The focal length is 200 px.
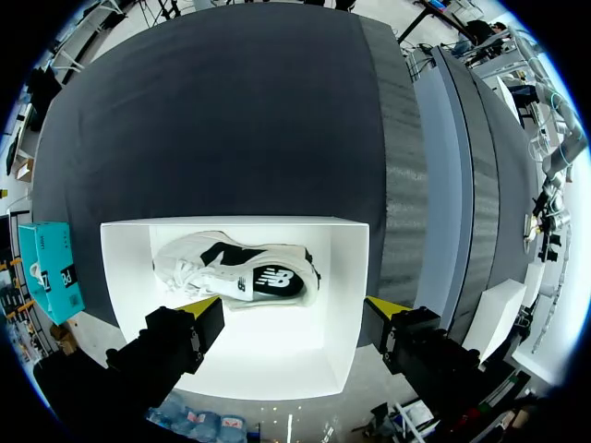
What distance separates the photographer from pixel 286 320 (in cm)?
36.5

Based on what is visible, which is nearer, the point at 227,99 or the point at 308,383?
the point at 308,383

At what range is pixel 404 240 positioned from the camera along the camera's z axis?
0.382 meters

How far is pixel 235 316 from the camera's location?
35.3cm

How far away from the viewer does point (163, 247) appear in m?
0.287

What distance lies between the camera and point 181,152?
12.38 inches

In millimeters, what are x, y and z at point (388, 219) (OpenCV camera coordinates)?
(194, -14, 370)

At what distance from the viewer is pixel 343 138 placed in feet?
1.131

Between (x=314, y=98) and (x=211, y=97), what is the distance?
0.209 meters

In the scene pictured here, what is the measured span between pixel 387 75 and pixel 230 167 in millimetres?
446

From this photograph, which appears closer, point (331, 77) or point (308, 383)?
point (308, 383)

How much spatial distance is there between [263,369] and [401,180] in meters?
0.493

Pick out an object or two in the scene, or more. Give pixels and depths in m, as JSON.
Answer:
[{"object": "white-and-black sneaker", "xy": [239, 273], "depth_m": 0.257}]

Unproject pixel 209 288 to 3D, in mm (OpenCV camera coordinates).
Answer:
(-124, 91, 257)

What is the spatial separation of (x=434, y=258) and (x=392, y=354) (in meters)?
0.524

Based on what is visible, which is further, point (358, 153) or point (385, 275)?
point (385, 275)

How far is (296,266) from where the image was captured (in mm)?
278

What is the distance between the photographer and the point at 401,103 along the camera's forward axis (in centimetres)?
35.1
